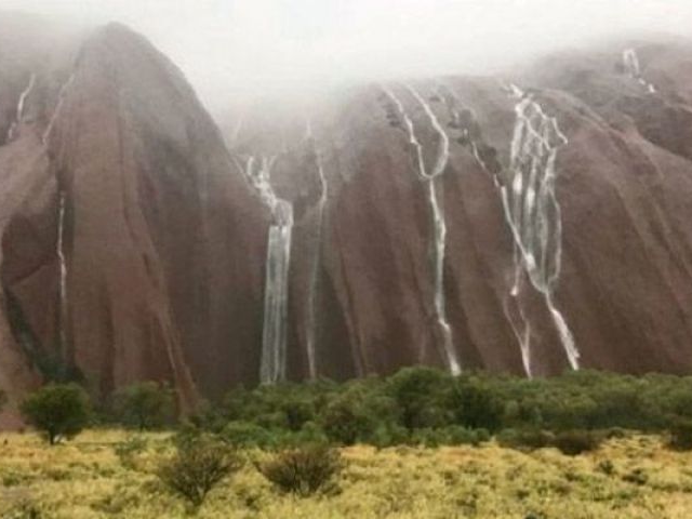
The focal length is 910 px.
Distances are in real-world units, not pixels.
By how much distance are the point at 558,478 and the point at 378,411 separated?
119 ft

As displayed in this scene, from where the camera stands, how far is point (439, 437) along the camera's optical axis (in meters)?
55.8

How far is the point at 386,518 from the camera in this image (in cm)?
2136

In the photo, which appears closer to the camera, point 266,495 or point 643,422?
point 266,495

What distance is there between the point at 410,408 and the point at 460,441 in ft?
52.1

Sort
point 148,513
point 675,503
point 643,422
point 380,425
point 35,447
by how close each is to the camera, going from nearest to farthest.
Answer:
point 148,513
point 675,503
point 35,447
point 380,425
point 643,422

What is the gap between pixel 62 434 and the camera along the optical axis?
6151cm

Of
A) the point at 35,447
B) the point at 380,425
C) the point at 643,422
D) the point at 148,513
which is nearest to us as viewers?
the point at 148,513

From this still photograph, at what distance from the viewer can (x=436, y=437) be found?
55.8 metres

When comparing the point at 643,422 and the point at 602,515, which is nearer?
the point at 602,515

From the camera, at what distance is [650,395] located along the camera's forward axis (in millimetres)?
74397

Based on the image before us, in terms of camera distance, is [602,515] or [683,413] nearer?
[602,515]

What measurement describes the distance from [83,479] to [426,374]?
46.2 metres

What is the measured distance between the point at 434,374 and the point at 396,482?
45.3 m

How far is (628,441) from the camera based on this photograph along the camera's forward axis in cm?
6017

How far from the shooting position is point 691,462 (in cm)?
4447

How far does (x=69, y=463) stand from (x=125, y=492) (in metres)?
12.2

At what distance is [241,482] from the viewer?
28918 millimetres

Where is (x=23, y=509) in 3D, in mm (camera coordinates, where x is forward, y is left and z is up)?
(21642, 7661, -5944)

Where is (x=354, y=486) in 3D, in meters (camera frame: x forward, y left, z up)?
(28.80, -0.26, -7.14)

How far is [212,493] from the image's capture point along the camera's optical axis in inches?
1036

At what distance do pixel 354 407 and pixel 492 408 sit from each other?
12.7 m

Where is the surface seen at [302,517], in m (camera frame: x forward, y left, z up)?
(20.45, 0.98, -5.78)
